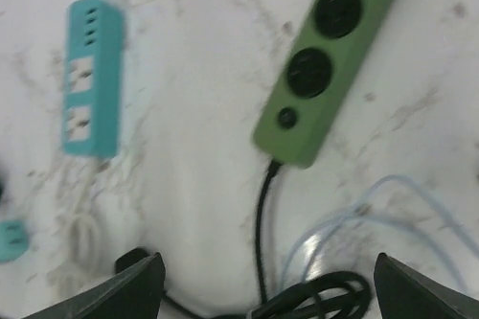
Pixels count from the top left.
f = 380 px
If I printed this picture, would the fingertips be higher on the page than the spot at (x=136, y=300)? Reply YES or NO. YES
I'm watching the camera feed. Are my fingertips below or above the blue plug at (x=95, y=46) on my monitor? below
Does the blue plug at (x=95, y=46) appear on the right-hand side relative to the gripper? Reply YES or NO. NO
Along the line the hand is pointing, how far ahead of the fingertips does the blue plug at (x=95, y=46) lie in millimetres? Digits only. 285
